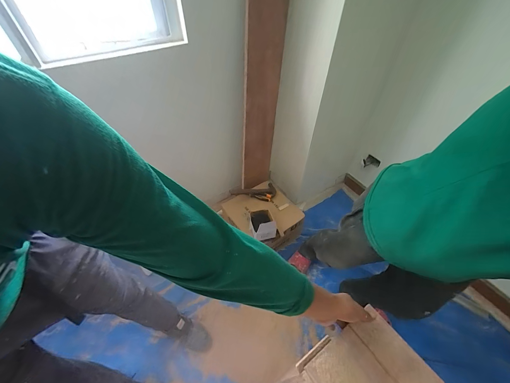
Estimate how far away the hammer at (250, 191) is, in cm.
146.1
